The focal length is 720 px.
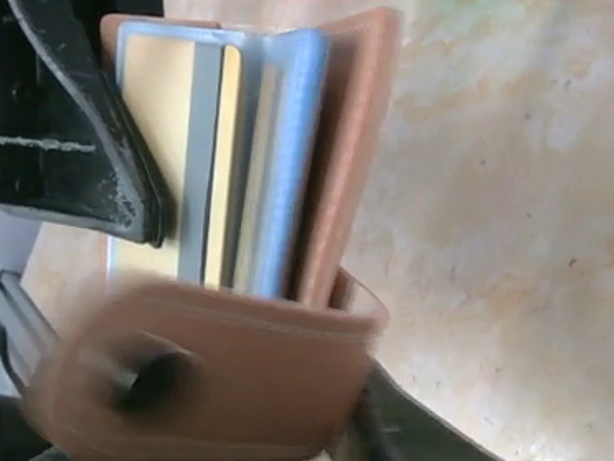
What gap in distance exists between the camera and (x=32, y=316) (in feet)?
2.159

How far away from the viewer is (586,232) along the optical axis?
26.1 centimetres

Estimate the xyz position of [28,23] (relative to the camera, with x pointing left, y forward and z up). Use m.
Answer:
(0.079, 0.201, 0.058)

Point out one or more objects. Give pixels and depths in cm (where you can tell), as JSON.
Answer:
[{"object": "brown snap strap", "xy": [205, 372], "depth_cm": 8.4}, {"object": "tan-gold card", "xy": [174, 126]}, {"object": "light blue card", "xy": [296, 157]}]

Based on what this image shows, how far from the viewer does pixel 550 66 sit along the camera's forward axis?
295 mm

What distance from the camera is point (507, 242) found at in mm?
285

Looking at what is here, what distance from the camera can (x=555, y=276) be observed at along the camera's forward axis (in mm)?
265

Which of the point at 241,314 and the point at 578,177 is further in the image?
the point at 578,177

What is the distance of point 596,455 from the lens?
0.234 metres

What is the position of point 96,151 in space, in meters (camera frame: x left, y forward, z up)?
(0.060, 0.201, 0.022)

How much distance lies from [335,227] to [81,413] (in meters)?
0.042

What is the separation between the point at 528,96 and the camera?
0.980ft

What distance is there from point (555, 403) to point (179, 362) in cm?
20.2

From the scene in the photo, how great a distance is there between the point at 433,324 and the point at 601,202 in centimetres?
8.5

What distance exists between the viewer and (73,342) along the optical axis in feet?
0.250

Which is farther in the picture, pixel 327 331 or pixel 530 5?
pixel 530 5

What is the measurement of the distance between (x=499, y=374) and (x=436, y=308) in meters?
0.043

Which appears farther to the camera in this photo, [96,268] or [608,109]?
[96,268]
